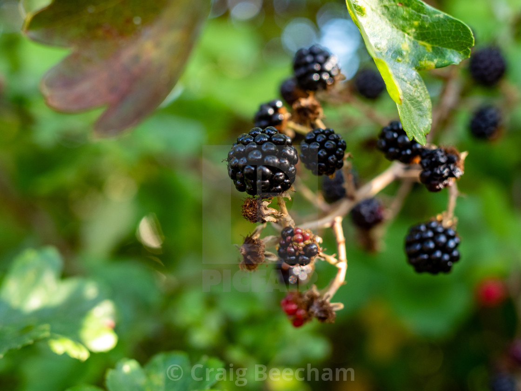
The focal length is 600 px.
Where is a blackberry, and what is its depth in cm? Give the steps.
Pixel: (263, 163)
Edge pixels: (228, 168), (298, 157)
Apparent span = sqrt((298 - 228)**2 + (168 - 157)**2) = 71 px
True span ~ 1.7 cm
Depth = focal length * true span / apparent span = 600 * 1.7 / 71 = 14.4 cm
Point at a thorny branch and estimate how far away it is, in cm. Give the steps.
Pixel: (340, 260)
Edge pixels: (329, 300), (341, 217)
Apparent span = sqrt((341 - 329)**2 + (300 - 217)**2) = 84 px
True span ~ 2.3 cm
Depth = focal length * true span / apparent span = 600 * 2.3 / 84 = 16.4 cm
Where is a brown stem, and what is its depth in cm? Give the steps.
Pixel: (359, 196)
Edge pixels: (302, 228), (403, 165)
Apparent span = sqrt((403 - 302)**2 + (228 - 165)**2) = 119 px
True span ~ 3.6 cm
Depth = focal length * true span / apparent span = 600 * 3.6 / 119 = 18.2 cm
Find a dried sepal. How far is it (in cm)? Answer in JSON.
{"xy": [259, 211], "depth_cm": 14.7}
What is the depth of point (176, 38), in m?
0.20
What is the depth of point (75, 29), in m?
0.20
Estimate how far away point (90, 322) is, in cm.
18.5
